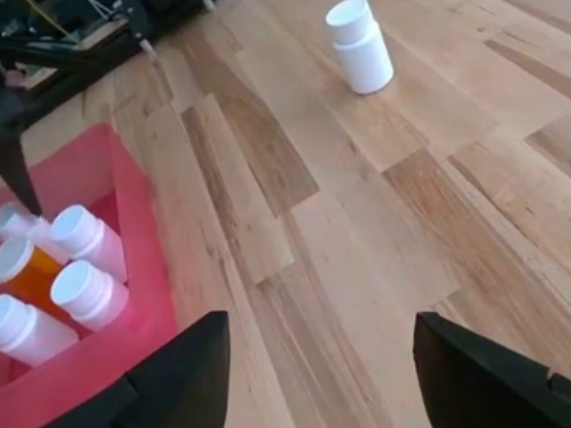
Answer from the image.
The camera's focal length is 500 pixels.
<question>depth of the white-capped bottle @ (14,222)
(Unit: millimetres)</question>
<answer>431 mm</answer>
<question>What is the Euclidean distance from the gripper fingertips to the white bottle @ (26,335) in millimetres?</question>
<answer>332 mm</answer>
<question>Side of the white-capped bottle @ (14,222) with respect to the end effector: left or right?</question>
<answer>left</answer>
